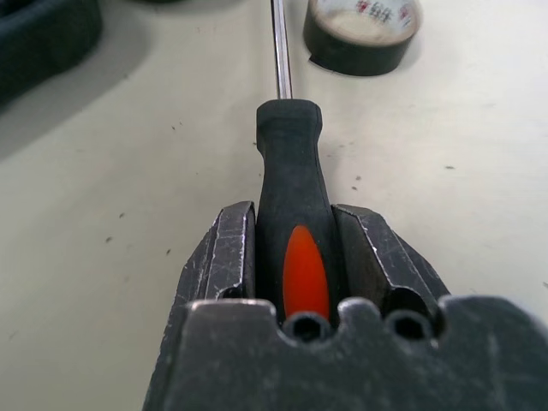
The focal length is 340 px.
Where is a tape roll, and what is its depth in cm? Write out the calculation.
Position in the image: (361, 30)
Edges: (303, 38), (412, 38)
Apparent size = 412 - 303 = 109 px
Physical size ~ 4.7 cm
Distance = focal length * physical size / apparent size = 340 * 4.7 / 109 = 14.7 cm
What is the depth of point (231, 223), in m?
0.08
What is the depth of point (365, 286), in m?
0.07
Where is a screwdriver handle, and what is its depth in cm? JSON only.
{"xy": [293, 181], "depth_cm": 9.4}
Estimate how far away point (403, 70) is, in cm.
15.3
